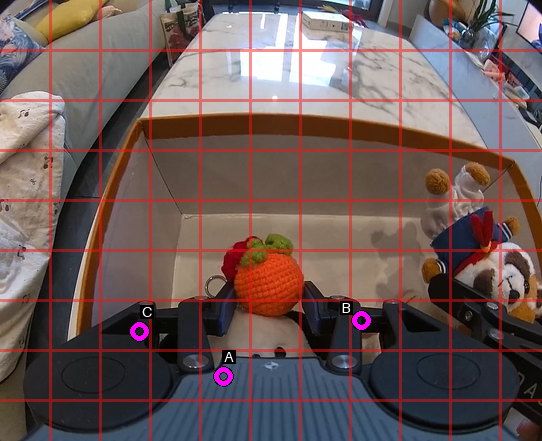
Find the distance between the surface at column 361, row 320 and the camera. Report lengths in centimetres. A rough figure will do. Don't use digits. eight centimetres
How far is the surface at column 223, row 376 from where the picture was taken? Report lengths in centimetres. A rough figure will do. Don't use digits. five centimetres
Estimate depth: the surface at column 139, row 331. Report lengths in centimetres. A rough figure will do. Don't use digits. seven centimetres
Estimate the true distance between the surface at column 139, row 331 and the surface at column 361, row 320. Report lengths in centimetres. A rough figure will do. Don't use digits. eight centimetres
